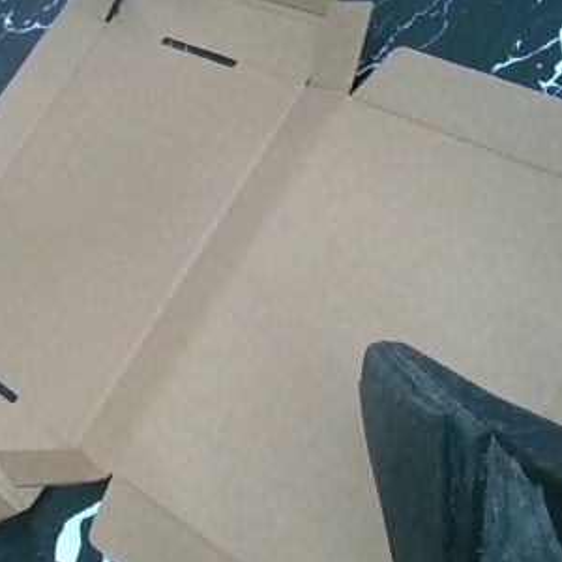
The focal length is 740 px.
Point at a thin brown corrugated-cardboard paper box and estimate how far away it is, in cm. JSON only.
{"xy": [171, 240], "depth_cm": 34.5}
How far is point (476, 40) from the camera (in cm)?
32.5
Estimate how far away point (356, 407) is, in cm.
28.5
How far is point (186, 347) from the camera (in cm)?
32.2
